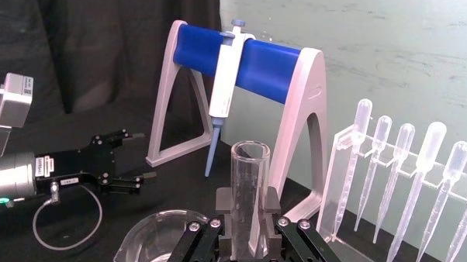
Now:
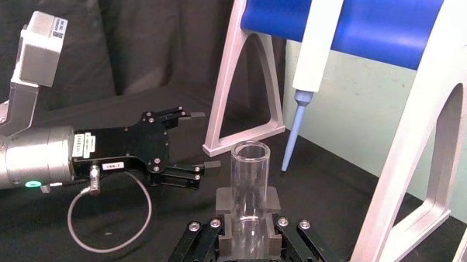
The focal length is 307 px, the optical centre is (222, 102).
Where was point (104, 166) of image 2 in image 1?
[62, 182]
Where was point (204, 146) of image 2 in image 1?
[147, 158]
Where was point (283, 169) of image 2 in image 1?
[206, 175]
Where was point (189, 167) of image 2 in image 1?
[131, 178]
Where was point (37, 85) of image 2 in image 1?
[11, 127]
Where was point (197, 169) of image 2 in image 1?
[137, 179]
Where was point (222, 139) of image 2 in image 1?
[162, 152]
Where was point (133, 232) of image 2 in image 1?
[87, 232]
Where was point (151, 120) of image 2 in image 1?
[100, 142]
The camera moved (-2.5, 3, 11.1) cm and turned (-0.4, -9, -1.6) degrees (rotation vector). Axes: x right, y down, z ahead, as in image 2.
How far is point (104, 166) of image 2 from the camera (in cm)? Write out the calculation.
Match in image 1: (62, 182)
Lens distortion: small
Without the rotation = (62, 182) rotated by (0.4, 9, 1.6) degrees = (117, 171)
Shift in x = 117 - 104 = 13 px
Pixels from centre = 117 - 222 = -105 px
Depth = (focal length * move right - pixels from centre * move ahead) / shift = (307 * (-2.5) - (-105) * 11.1) / 13 = (-767.5 - (-1165.5)) / 13 = 398 / 13 = 30.6 cm
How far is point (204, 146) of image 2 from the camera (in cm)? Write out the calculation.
Match in image 1: (147, 158)
Lens distortion: small
Without the rotation = (147, 158) rotated by (0.4, 9, 1.6) degrees = (195, 153)
Shift in x = 195 - 204 = -9 px, too small to triangulate
Depth ≈ 51.9 cm
